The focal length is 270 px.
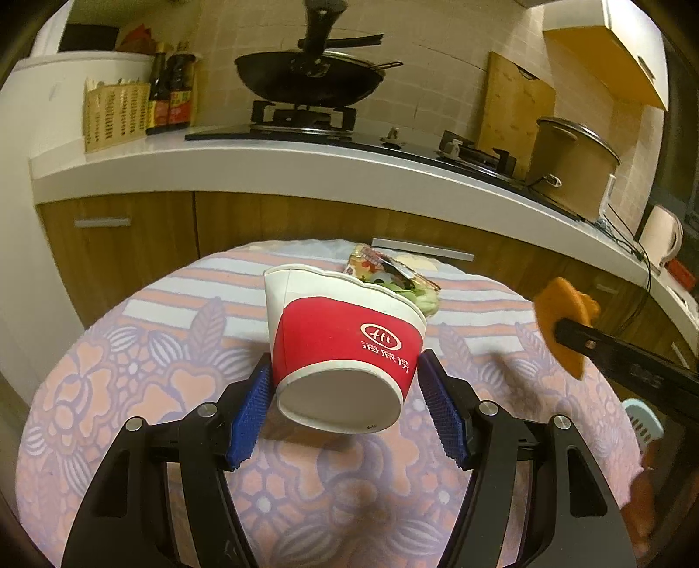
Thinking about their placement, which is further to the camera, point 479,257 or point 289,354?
point 479,257

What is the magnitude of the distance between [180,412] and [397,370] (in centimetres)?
12.9

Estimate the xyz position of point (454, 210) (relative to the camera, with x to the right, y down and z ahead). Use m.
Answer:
(0.124, -0.093, 0.290)

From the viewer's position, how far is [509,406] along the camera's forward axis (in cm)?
17.1

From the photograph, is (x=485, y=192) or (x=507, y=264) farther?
(x=507, y=264)

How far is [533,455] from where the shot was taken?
5.8cm

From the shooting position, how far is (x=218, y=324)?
0.603ft

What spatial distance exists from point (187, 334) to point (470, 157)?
0.623 metres

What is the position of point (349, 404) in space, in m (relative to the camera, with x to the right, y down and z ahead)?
(0.000, 0.047, 0.102)

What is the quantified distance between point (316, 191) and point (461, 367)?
222mm

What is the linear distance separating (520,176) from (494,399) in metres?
0.720

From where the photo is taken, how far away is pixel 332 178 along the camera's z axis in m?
0.263

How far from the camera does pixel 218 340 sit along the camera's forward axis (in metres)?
0.174

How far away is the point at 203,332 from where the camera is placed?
174 mm

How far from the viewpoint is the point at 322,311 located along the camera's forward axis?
11.2 centimetres

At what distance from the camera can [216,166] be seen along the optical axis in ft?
0.797

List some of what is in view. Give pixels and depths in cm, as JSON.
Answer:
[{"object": "red-and-white paper cup", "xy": [344, 349], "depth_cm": 9.5}]

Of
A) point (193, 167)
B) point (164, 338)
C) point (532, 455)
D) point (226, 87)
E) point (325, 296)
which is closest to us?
point (532, 455)
